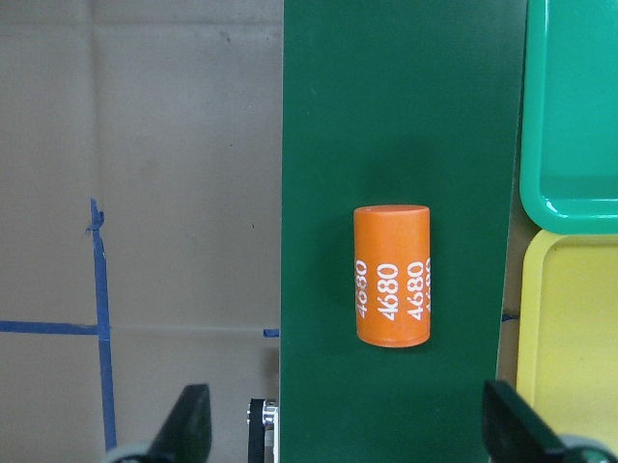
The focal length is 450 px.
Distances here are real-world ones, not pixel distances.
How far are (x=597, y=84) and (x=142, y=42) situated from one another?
13.85 inches

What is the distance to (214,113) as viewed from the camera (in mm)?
354

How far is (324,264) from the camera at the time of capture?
29.6cm

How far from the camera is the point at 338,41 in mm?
274

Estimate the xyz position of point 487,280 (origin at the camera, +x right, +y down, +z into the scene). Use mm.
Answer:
(113, 34, 294)

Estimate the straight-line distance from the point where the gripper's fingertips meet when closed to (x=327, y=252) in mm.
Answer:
142

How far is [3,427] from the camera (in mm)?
401

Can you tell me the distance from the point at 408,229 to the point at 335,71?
108 mm

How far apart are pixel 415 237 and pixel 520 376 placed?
0.169m

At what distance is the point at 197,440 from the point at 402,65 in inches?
9.28

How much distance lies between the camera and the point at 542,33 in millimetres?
310

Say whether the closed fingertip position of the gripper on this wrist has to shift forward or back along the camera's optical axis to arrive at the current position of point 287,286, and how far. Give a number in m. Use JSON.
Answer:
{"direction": "forward", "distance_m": 0.139}

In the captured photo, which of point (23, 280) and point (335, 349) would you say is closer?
point (335, 349)

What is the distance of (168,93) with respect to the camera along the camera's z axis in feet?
1.159

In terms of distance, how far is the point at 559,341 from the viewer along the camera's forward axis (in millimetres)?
369

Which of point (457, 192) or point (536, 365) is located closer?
point (457, 192)

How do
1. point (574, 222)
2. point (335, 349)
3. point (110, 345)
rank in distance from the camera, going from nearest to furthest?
point (335, 349) < point (574, 222) < point (110, 345)

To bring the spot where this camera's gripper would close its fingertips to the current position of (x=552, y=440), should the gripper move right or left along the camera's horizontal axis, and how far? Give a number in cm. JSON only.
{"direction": "right", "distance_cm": 4.9}

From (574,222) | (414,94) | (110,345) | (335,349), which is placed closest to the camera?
(414,94)

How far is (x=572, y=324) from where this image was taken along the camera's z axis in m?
0.366

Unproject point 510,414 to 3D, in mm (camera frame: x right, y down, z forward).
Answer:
(55, 52, 125)

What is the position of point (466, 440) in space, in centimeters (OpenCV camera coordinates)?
(10.6, 14.8, 31.1)

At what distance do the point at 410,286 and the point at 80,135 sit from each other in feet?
0.939

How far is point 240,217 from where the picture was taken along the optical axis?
14.40 inches

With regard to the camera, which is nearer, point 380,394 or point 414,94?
point 414,94

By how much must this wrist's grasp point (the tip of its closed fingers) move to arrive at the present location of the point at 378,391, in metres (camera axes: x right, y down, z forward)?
(0.033, 0.052, 0.148)

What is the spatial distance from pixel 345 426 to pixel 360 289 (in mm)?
106
